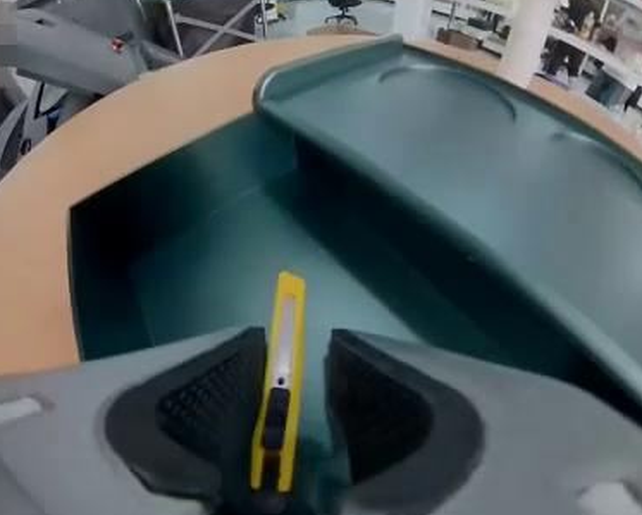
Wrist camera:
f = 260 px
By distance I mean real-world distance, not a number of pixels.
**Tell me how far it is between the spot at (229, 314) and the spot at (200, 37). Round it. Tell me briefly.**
Best guess: 132 cm.

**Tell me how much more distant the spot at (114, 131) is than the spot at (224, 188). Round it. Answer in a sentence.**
That's about 6 cm.

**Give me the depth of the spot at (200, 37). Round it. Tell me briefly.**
Looks like 83 cm.

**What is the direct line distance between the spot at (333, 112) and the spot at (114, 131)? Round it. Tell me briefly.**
About 28 cm.

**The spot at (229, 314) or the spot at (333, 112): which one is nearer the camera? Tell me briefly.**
Going with the spot at (333, 112).

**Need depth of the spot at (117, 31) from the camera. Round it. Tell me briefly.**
Estimated at 60 cm.

